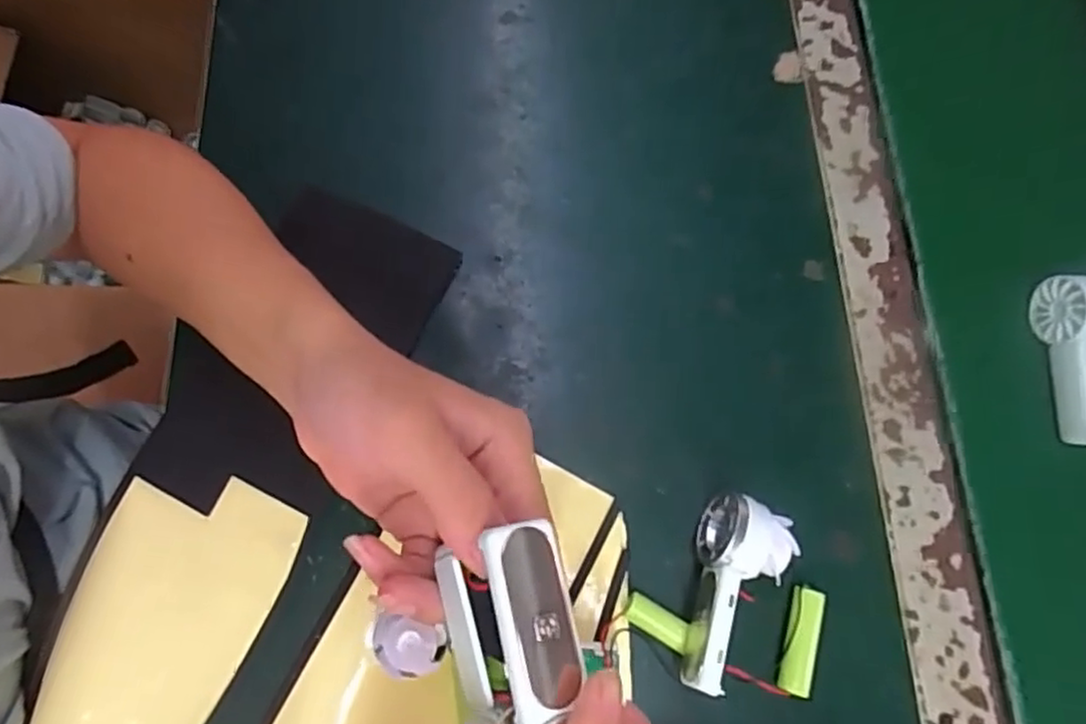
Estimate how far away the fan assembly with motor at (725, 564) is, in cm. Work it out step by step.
Edges: (774, 515), (682, 683)
Actual size: about 9.6 cm
Size in the image = sqrt((774 - 682)^2 + (683 - 515)^2) = 192 px
Focal length: about 670 px
Distance from the camera = focal length * actual size / size in the image = 670 * 9.6 / 192 = 33.5 cm
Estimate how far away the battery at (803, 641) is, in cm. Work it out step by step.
Edges: (811, 587), (791, 696)
Actual size: about 5.6 cm
Size in the image = sqrt((811 - 791)^2 + (696 - 587)^2) = 111 px
Distance from the camera = focal length * actual size / size in the image = 670 * 5.6 / 111 = 33.8 cm
